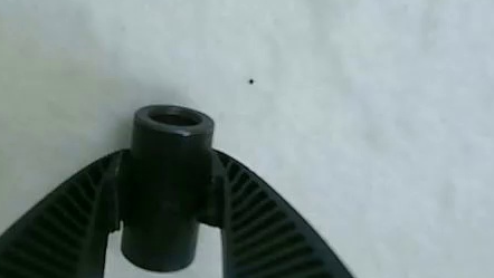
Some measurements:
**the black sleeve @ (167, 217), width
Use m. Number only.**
0.022

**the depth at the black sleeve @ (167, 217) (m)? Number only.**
0.112

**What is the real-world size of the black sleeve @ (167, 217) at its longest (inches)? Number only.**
1.5

